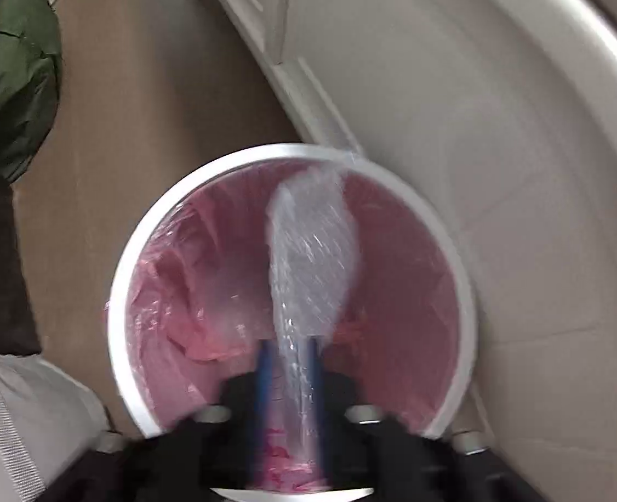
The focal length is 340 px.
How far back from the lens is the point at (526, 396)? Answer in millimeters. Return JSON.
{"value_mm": 202}
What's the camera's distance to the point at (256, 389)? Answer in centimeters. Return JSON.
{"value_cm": 9}
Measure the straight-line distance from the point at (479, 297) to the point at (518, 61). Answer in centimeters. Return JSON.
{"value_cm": 17}
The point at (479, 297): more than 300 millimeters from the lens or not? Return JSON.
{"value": false}
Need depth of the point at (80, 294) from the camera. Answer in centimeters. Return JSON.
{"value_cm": 46}
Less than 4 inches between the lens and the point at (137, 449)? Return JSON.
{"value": true}
